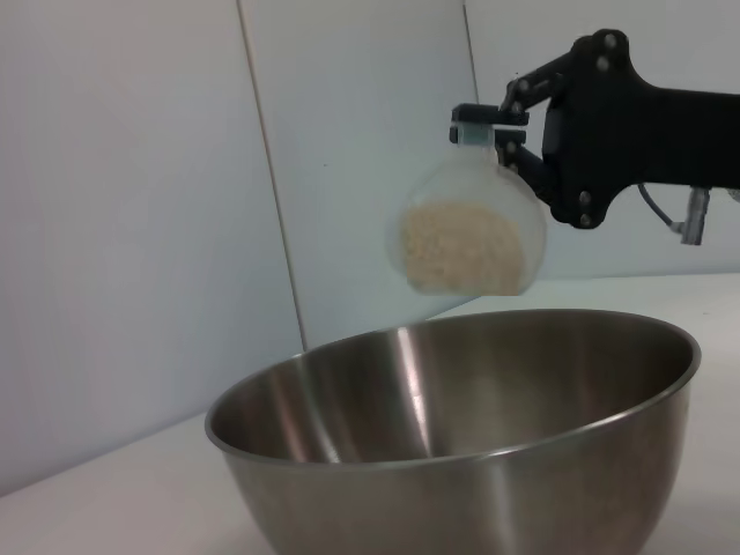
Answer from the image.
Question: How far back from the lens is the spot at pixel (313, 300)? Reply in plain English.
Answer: I'd say 78.1 cm.

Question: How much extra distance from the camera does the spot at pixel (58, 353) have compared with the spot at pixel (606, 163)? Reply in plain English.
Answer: The spot at pixel (58, 353) is 26.4 cm farther back.

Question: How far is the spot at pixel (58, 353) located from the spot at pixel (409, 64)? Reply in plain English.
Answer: Around 55.9 cm.

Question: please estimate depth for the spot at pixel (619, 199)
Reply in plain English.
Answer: It's 89.9 cm away.

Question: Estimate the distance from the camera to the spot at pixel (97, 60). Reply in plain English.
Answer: Roughly 61.7 cm.

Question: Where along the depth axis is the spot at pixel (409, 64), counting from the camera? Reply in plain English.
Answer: Around 90.5 cm.

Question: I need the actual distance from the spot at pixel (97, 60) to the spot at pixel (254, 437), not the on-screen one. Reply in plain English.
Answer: It's about 43.1 cm.

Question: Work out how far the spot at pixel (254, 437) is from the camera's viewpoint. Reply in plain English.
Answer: About 32.8 cm.

